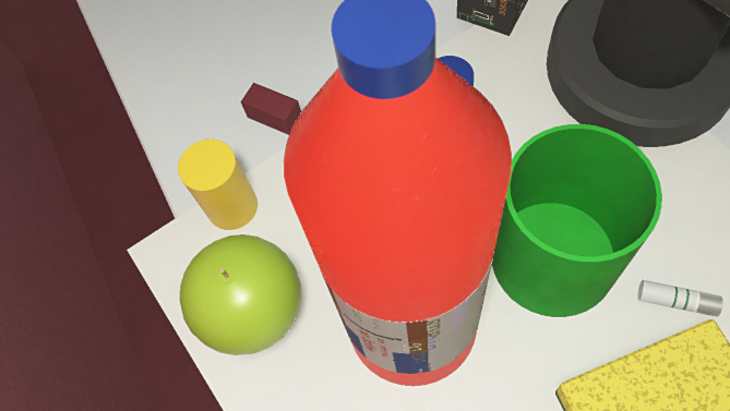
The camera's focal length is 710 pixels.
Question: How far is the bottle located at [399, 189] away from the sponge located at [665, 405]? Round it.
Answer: approximately 0.28 m

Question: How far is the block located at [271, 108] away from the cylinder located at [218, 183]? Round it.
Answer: approximately 0.10 m

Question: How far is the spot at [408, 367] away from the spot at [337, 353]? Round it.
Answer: approximately 0.08 m

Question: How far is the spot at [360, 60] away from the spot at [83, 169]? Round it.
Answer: approximately 1.51 m

